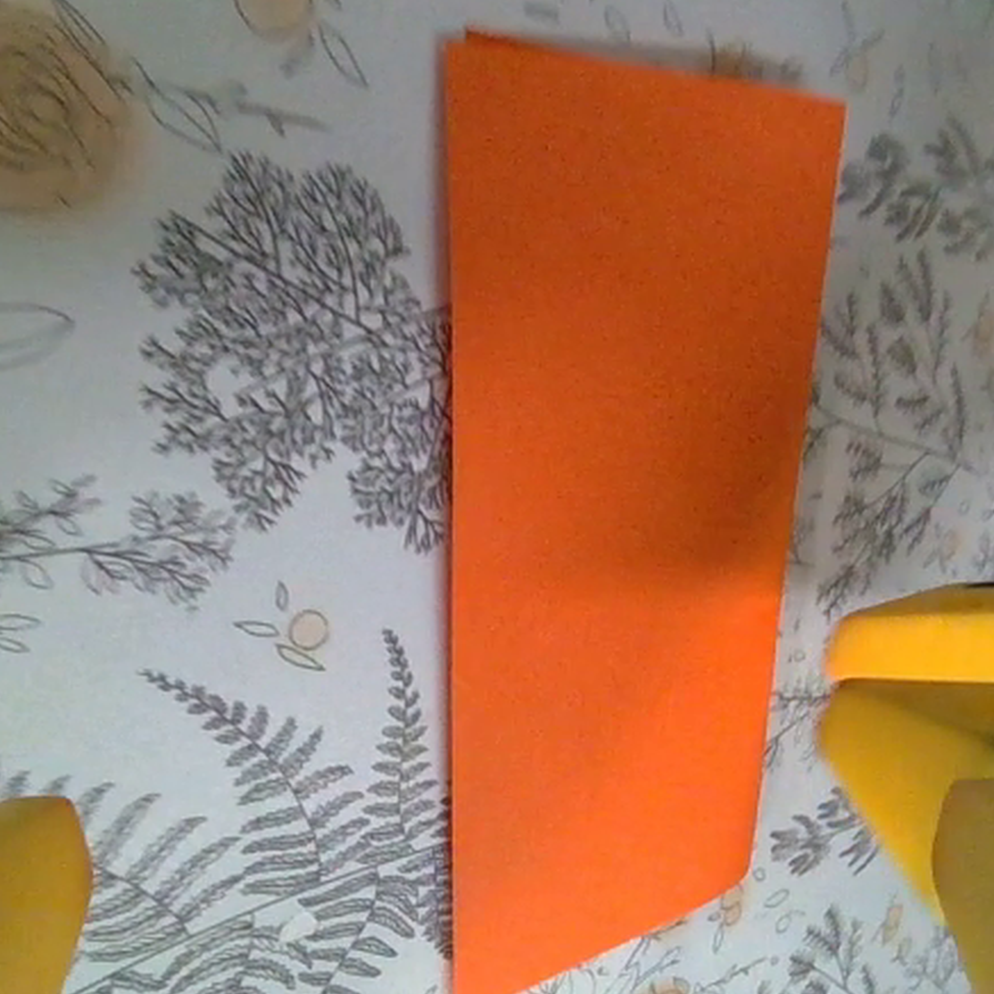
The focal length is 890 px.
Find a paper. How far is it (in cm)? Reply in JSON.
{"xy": [638, 210], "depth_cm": 18.3}
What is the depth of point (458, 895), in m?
0.188
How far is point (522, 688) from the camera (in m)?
0.188
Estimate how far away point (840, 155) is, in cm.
21.9
